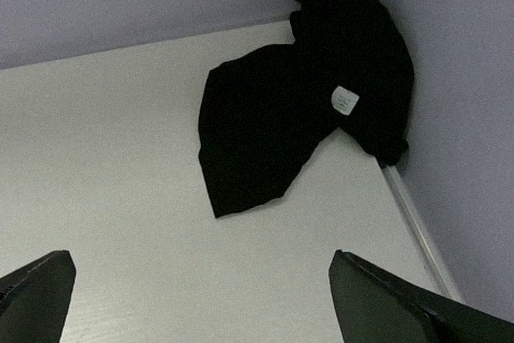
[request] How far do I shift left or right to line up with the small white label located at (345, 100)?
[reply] Around 7.1 inches right.
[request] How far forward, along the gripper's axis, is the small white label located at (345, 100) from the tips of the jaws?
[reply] Something like 14.3 inches.
